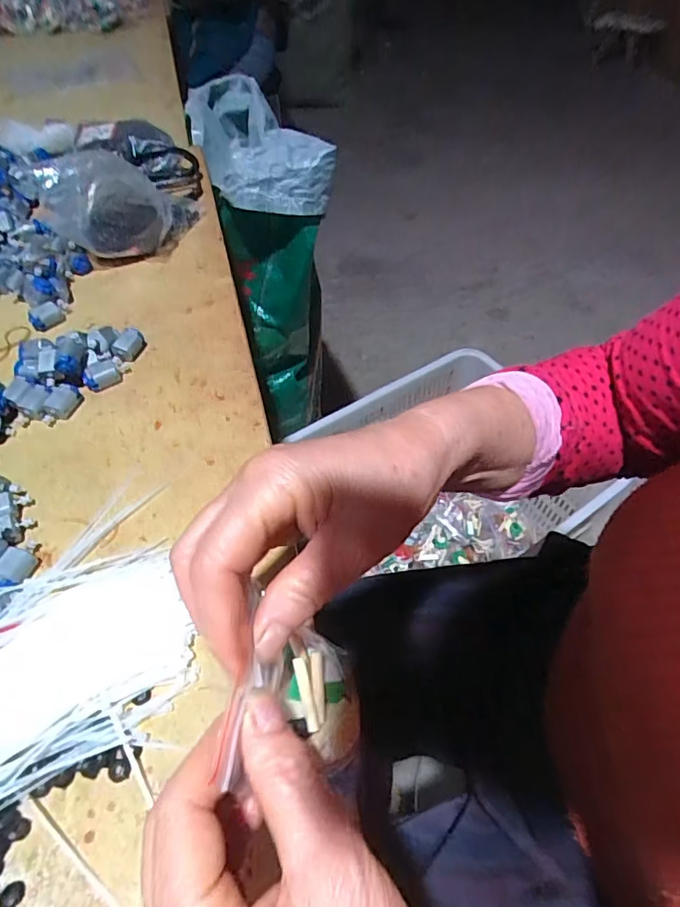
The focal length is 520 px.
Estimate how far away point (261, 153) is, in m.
0.707
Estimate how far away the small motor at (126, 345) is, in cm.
45.4
